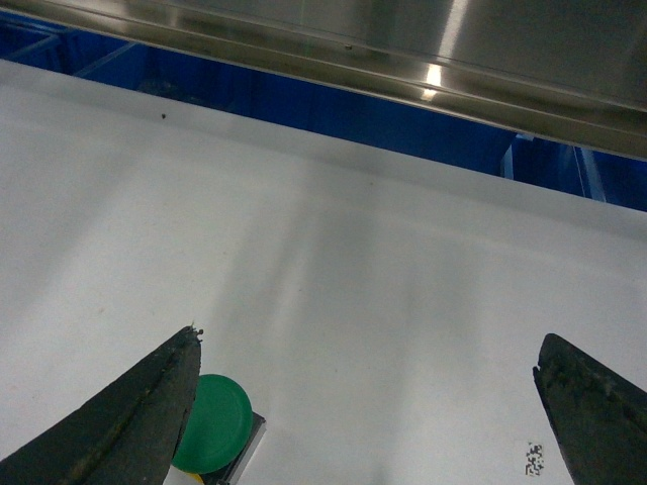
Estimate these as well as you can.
<question>Distance from camera to the spot at (207, 260): does it exceed 0.48 m? (Y/N)</question>
<answer>N.</answer>
<question>In three-dimensional space, how far apart are the green button at (214, 422) and the spot at (85, 369)?</question>
<answer>I'd say 0.130 m.</answer>
<question>Tell me how far it is between the spot at (255, 17) and the spot at (85, 138).</question>
<answer>0.191 m</answer>
